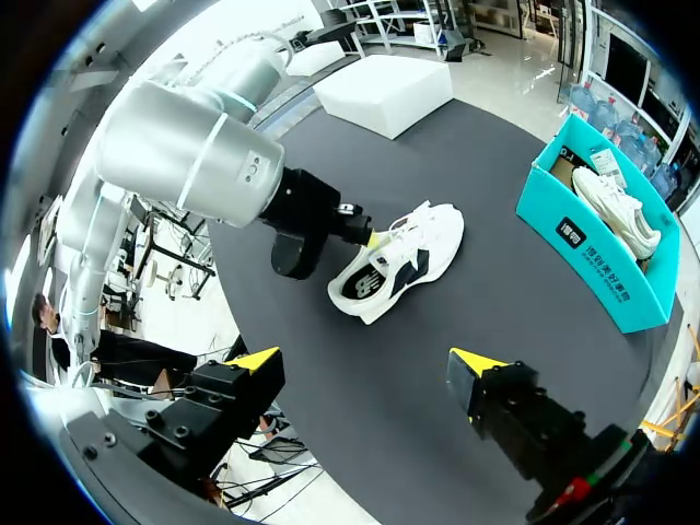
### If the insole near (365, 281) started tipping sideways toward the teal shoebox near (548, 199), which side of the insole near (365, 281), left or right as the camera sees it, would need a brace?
Right

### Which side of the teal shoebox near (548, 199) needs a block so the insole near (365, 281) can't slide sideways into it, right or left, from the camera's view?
Left

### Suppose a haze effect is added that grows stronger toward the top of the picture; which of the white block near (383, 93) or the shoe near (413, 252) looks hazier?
The white block

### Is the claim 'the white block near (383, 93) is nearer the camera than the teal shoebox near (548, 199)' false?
Yes

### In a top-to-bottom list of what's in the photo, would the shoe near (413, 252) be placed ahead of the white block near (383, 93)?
No

